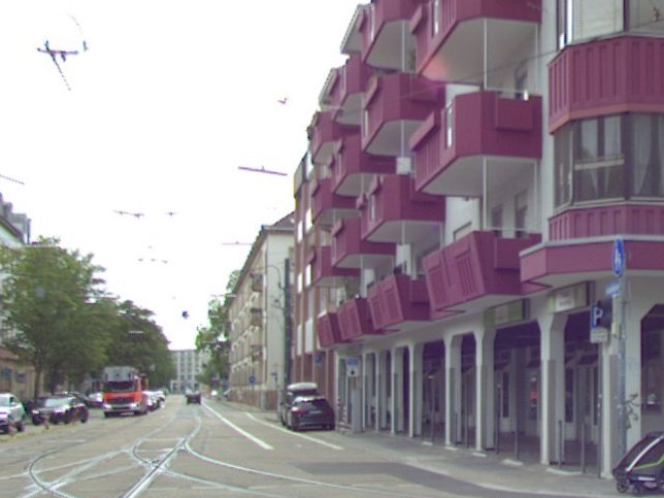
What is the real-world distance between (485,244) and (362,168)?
1622 centimetres

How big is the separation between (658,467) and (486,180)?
11014mm

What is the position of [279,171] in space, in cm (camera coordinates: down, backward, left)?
(-245, -3536, 160)

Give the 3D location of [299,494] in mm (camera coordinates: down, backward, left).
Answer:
(3425, -14806, 453)

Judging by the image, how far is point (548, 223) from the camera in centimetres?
2057

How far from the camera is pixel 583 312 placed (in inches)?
766

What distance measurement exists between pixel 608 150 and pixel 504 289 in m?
4.29

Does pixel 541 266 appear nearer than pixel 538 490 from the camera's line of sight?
No

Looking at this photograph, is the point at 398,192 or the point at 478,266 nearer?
the point at 478,266

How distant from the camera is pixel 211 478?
1782 cm

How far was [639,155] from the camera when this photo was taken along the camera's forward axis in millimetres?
16815

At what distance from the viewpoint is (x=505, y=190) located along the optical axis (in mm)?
23511

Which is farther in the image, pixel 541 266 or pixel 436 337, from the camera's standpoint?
pixel 436 337

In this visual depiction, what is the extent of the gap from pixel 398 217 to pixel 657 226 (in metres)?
13.0

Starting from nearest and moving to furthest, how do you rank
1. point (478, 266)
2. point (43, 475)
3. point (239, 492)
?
point (239, 492) → point (43, 475) → point (478, 266)

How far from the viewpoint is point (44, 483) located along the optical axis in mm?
17231

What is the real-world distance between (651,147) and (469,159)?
215 inches

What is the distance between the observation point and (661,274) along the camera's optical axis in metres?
17.1

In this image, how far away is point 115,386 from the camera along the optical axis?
71.8 metres

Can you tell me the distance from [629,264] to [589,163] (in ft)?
6.67

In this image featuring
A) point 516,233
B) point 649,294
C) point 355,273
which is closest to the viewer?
point 649,294

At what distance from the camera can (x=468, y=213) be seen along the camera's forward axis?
87.7ft

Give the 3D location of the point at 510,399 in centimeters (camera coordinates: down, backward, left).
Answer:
(507, -3533, -630)
